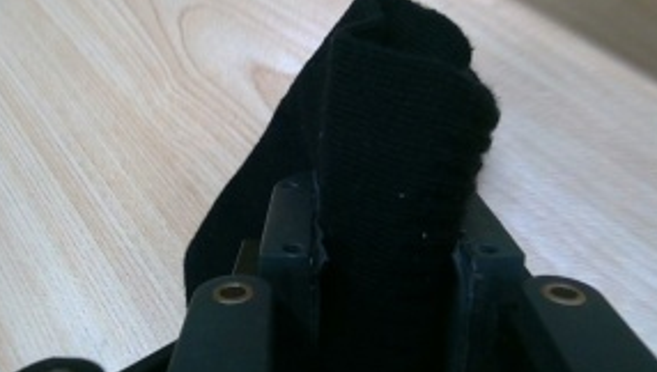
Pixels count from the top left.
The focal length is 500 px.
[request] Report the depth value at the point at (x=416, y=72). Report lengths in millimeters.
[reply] 80 millimeters
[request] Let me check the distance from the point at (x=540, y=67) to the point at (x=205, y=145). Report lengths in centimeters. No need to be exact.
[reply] 10 centimeters
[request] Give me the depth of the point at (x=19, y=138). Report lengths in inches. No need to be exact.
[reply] 7 inches
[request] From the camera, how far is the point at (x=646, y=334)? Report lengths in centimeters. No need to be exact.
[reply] 11 centimeters
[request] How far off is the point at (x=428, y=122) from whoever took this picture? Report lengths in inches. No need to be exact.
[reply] 3 inches
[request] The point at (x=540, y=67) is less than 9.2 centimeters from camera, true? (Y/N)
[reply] N
